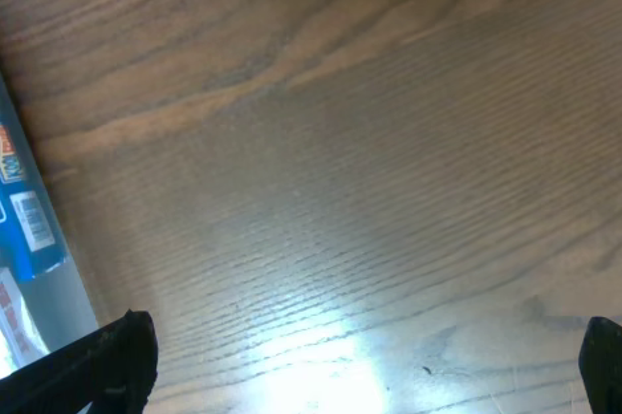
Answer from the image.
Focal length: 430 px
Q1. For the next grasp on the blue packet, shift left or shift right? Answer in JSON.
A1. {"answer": "left"}

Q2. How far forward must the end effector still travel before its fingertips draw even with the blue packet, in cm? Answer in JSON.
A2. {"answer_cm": 13.2}

